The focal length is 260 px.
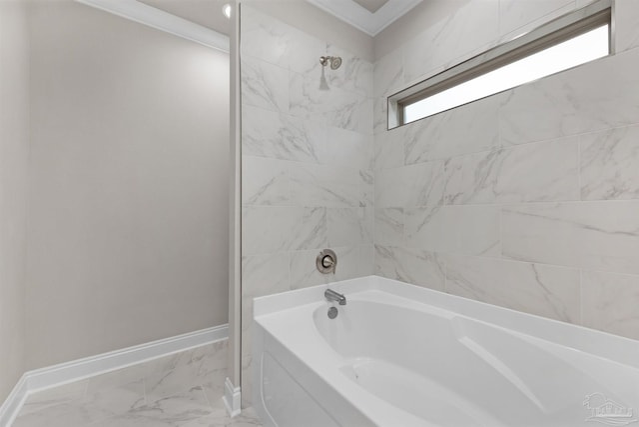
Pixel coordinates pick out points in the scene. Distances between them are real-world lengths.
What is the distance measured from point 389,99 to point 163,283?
226cm

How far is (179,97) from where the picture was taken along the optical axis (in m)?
2.13

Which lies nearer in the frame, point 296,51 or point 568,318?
point 568,318

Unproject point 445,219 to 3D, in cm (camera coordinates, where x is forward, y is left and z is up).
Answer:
(157, -76, -4)

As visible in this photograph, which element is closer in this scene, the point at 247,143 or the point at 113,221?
the point at 247,143

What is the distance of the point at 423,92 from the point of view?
179cm

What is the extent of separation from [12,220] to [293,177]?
1.54 meters

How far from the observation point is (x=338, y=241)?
185 cm

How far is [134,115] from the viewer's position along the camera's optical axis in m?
1.96

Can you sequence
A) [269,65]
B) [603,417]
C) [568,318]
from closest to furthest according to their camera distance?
1. [603,417]
2. [568,318]
3. [269,65]

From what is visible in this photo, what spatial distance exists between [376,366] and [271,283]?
82 cm

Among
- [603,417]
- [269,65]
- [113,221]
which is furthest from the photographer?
[113,221]

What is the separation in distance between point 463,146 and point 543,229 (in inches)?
22.7

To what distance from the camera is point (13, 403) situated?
1.41m

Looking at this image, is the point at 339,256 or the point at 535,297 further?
the point at 339,256

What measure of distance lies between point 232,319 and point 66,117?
1728mm

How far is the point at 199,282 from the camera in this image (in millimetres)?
2201

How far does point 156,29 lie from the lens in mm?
2039

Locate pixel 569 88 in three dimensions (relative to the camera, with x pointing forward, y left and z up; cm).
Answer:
(112, -108, 54)

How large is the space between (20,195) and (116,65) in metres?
1.08

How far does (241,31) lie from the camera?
1493 mm

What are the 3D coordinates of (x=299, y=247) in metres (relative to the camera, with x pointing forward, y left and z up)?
(1.68, 0.13, -0.22)

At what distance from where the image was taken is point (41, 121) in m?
1.64
